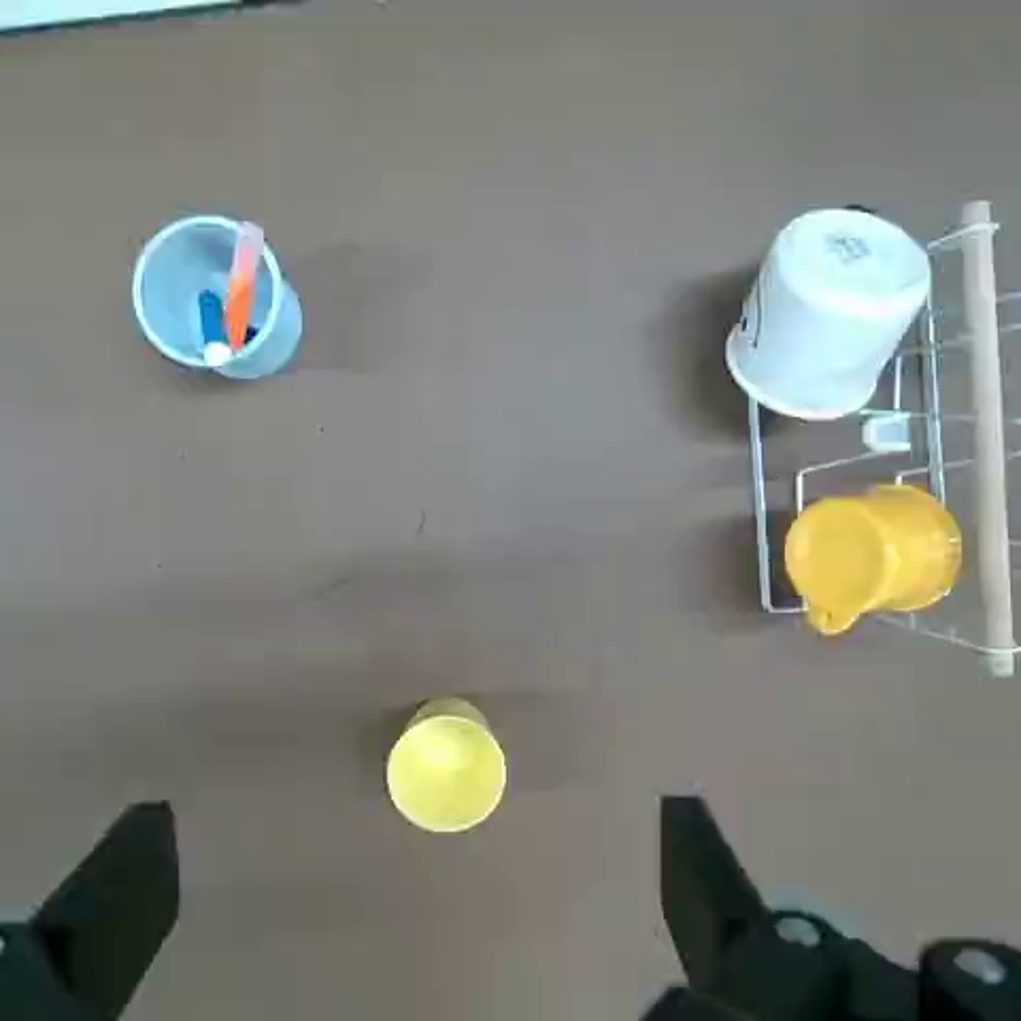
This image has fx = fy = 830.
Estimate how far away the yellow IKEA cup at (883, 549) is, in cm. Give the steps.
Real span ≈ 9.6 cm
Endpoints: (790, 578), (957, 528)
Span in the image = √((957 - 790)² + (578 - 528)²) = 174 px
Distance from the camera = focal length × real span / span in the image = 830 × 9.6 / 174 = 45.8 cm
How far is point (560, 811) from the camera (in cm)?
60.9
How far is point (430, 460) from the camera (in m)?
0.594
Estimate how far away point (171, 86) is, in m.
0.577
